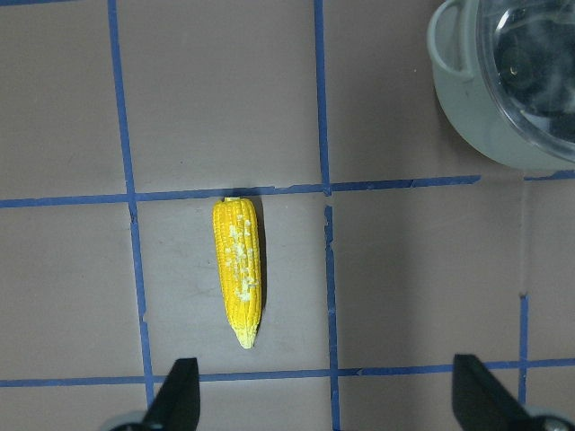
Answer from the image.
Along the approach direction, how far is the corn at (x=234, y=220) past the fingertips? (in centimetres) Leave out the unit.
30.3
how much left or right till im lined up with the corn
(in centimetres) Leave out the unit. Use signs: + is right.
-7.5
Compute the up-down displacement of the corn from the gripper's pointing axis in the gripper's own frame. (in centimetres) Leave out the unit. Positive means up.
2.0
